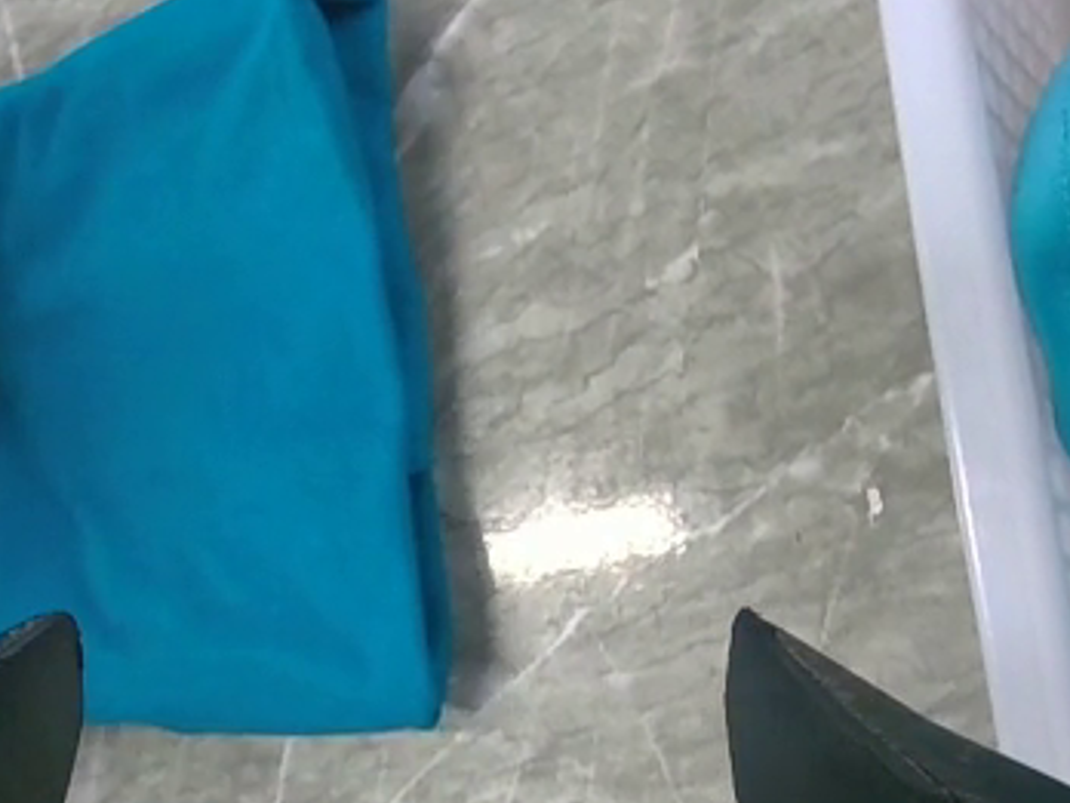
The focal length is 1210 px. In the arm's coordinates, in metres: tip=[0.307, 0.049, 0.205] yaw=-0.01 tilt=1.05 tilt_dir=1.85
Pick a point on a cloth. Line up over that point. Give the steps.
Cloth: pixel (158, 235)
Going straight down, the gripper lands at: (750, 637)
Error right in the image ~ -0.176 m
Error up in the image ~ 0.125 m
Image right, in the arm's axes = (cos(yaw), sin(yaw)) = (cos(-0.01), sin(-0.01)) = (1.000, -0.010)
Image up, in the arm's axes = (-sin(yaw), cos(yaw)) = (0.010, 1.000)
Move = error right * image right + error up * image up = -0.176 * (1.000, -0.010) + 0.125 * (0.010, 1.000) = (-0.175, 0.127) m
Goal = tip + move = (0.307, 0.049) + (-0.175, 0.127) = (0.132, 0.176) m
Distance to move = sqrt((-0.175)**2 + 0.127**2) = 0.216 m
Lined up before the move (within 0.02 m)? 0.216 >= 0.02, so no
